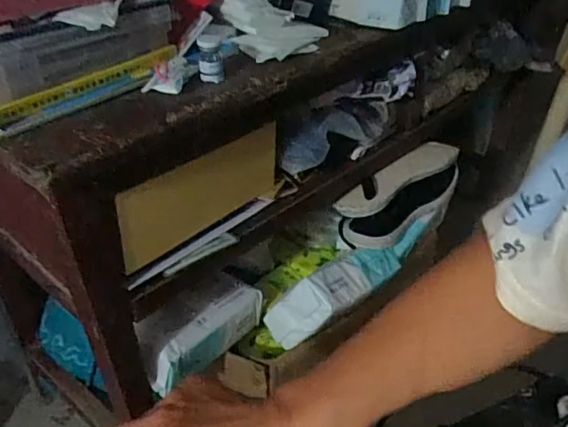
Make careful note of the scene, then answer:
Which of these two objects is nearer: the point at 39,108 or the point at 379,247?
the point at 39,108

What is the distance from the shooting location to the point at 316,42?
0.570 m

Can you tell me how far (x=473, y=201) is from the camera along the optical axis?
1.264 meters

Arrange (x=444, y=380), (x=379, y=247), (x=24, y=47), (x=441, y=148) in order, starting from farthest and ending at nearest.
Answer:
(x=441, y=148), (x=379, y=247), (x=24, y=47), (x=444, y=380)

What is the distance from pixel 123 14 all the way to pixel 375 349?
0.340 m

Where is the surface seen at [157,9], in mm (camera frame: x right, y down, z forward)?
(-115, -185, 472)

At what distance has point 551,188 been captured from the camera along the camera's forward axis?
297 mm

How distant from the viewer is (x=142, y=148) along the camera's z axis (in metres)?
0.408

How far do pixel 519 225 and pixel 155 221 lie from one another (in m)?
0.316

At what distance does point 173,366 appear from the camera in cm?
56.0

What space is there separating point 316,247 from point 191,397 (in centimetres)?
47.5

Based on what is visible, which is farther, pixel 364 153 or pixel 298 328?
pixel 364 153

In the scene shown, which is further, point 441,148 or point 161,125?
point 441,148

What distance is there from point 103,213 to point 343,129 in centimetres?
35.2

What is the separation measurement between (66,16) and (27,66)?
5.1cm

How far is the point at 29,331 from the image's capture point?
820mm

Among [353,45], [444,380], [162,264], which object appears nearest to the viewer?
[444,380]

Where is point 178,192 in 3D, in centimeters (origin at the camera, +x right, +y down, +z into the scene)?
(-10.2, -2.1, 50.6)

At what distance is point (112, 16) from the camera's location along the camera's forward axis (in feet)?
1.384

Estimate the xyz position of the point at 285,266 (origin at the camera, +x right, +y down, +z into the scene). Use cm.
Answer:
(0.3, 7.8, 76.6)

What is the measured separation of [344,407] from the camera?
317 mm

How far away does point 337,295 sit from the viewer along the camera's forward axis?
2.039 feet

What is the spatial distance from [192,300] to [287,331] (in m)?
0.126
